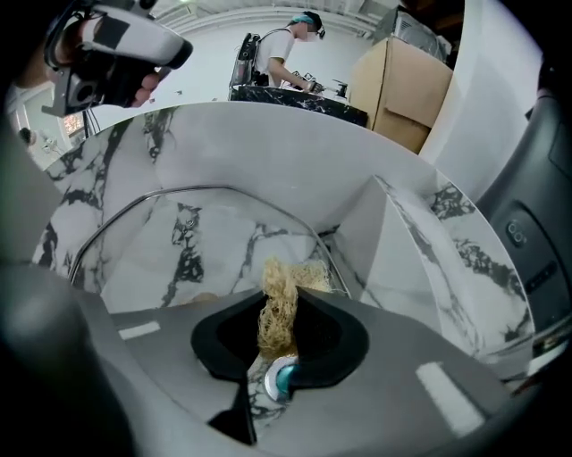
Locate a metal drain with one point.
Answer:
(279, 379)

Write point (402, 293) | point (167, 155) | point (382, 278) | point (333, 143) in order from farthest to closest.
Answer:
point (167, 155)
point (333, 143)
point (382, 278)
point (402, 293)

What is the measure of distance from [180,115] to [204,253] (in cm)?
17.8

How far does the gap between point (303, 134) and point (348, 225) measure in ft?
0.41

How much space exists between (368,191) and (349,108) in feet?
1.59

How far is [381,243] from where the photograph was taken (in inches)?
4.02

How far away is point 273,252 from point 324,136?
159 mm

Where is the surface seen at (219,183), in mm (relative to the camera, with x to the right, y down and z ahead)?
(-92, -55, 173)

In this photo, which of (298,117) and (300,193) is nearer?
(298,117)

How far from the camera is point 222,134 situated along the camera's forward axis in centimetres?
12.4

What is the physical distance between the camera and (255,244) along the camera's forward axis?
7.72 inches

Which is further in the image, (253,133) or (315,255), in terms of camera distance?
(315,255)

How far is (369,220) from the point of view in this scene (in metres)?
0.13

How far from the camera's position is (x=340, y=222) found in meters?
0.20

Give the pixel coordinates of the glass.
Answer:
(206, 240)

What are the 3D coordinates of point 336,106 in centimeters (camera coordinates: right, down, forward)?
(18.9, -43.2, 39.0)

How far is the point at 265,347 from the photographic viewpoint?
86mm

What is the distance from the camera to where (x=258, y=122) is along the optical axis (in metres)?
0.11

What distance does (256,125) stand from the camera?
115 mm
